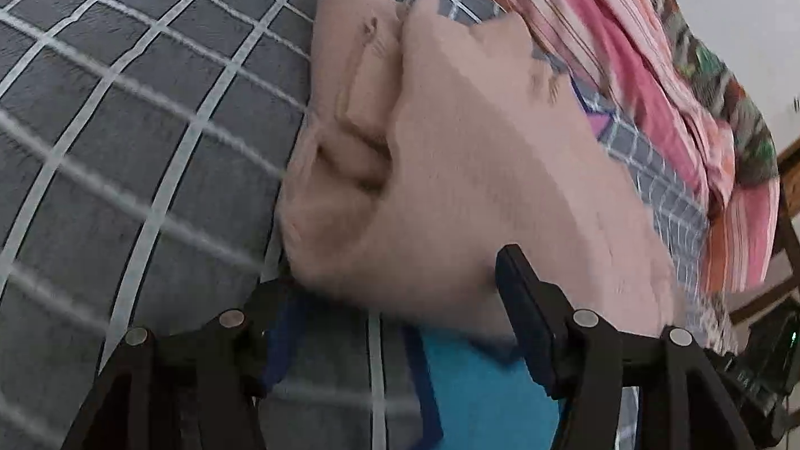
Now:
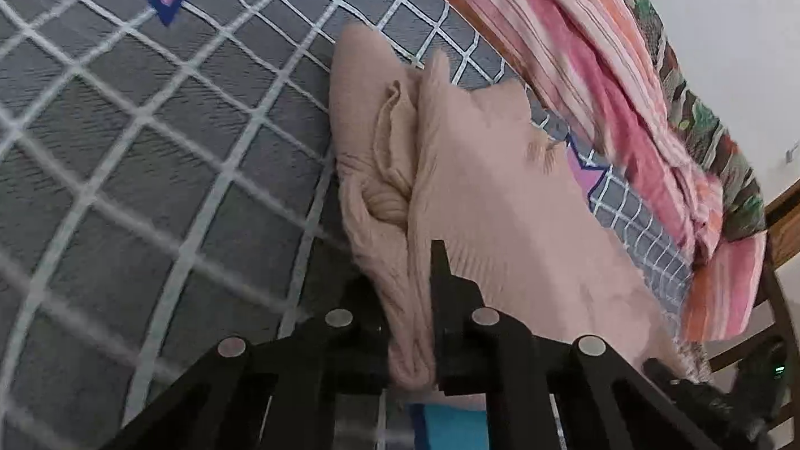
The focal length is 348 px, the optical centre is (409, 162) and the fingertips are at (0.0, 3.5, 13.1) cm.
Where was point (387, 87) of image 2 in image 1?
[364, 24]
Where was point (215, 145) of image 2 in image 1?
[185, 98]
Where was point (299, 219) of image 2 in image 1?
[278, 169]
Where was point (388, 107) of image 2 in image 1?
[362, 43]
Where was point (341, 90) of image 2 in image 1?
[320, 33]
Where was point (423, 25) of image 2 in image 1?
out of view
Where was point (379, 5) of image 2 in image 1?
out of view
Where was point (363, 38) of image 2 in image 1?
out of view
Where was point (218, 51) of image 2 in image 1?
[191, 7]
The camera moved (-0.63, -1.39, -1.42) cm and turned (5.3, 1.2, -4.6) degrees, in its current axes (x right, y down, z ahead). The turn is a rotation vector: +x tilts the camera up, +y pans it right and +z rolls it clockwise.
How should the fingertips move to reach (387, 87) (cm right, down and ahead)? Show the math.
Same point in image 1: (364, 24)
Lens distortion: too large to triangulate
Estimated depth ≈ 17.3 cm
Right of the camera = (x − centre x) × depth / focal length = (387 − 409) × 17.3 / 348 = -1.1 cm
Down from the camera = (y − centre y) × depth / focal length = (87 − 162) × 17.3 / 348 = -3.7 cm
From the fingertips = (right, down, depth) − fingertips = (-1.1, -3.7, 17.3) − (0.0, 3.5, 13.1) = (-1.1, -7.2, 4.2) cm
Between the fingers? no
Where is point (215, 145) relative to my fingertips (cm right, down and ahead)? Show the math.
Same point in image 1: (185, 98)
Lens distortion: too large to triangulate
Estimated depth ≈ 12.6 cm
Right of the camera ≈ -7.9 cm
Down from the camera ≈ -0.7 cm
From the fingertips = (right, down, depth) − fingertips = (-7.9, -0.7, 12.6) − (0.0, 3.5, 13.1) = (-7.9, -4.2, -0.5) cm
Between the fingers? no
